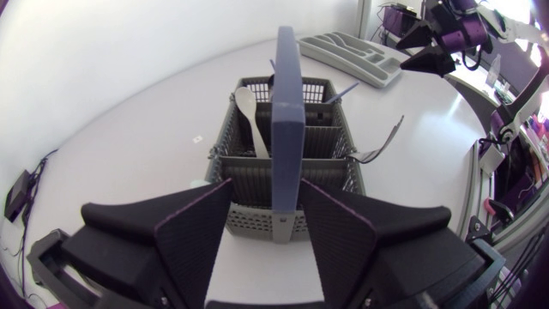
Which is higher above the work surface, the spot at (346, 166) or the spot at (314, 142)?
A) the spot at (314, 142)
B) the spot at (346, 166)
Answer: B
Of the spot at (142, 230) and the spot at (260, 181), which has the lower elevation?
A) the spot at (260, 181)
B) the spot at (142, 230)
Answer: A
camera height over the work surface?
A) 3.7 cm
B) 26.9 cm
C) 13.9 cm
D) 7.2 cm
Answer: B
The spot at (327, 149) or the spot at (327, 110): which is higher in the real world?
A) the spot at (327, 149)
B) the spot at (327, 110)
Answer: B
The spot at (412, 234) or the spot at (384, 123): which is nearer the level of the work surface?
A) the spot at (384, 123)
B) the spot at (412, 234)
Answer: A
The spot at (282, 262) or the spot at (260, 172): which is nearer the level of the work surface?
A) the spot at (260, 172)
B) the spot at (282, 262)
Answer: B
